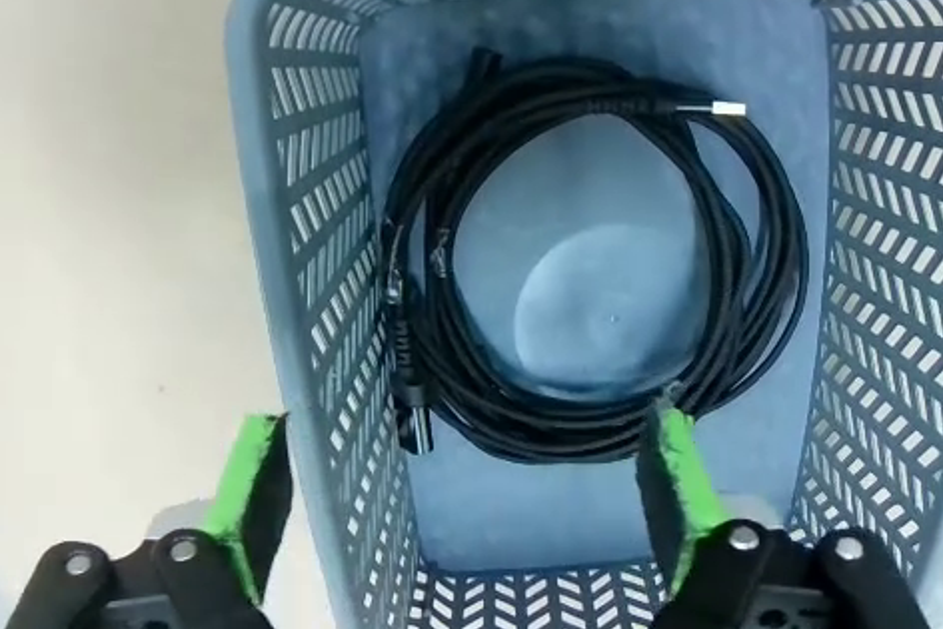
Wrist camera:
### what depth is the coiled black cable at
Estimated at 30.7 centimeters.

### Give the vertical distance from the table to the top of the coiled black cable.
Its top is 2.5 centimeters up.

